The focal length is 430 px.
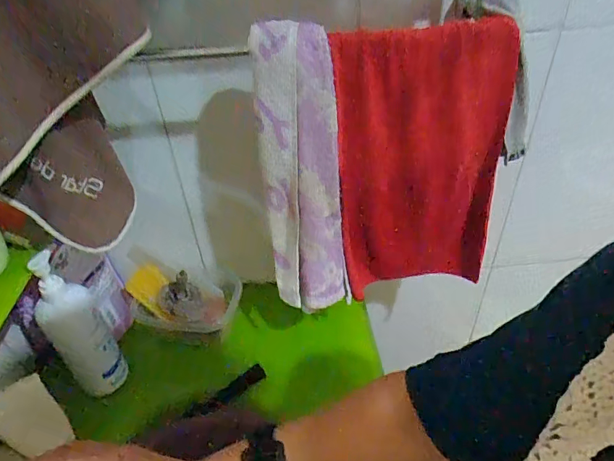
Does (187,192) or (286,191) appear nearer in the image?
(286,191)

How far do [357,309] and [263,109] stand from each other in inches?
14.06

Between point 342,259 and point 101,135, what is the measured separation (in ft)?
1.025

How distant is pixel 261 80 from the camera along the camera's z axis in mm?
421

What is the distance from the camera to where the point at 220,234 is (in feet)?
2.212

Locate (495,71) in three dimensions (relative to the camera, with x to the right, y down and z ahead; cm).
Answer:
(23.8, -20.0, 54.4)

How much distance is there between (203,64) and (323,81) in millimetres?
158

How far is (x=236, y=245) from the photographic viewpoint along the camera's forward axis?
0.682 metres

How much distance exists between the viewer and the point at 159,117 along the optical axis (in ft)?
1.807

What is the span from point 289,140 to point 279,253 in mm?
161

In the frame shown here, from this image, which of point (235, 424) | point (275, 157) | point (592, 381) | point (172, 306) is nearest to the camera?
point (592, 381)

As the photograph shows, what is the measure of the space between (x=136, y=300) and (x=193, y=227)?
0.137 m

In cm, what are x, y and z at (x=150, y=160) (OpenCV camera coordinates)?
(-21.9, -9.7, 60.1)

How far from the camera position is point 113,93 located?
0.533 meters

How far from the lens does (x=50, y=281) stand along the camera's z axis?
19.54 inches

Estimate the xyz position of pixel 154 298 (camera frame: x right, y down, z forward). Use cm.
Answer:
(-22.9, 10.3, 64.8)

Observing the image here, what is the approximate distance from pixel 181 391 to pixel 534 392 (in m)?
0.442

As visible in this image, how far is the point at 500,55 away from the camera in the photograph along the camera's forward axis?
51.3 cm

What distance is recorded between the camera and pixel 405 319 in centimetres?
93.9

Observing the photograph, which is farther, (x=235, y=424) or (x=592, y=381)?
(x=235, y=424)

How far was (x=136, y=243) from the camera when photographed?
67.3 cm

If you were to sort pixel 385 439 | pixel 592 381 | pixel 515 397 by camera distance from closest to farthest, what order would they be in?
pixel 592 381 → pixel 515 397 → pixel 385 439

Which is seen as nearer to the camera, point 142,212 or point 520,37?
point 520,37
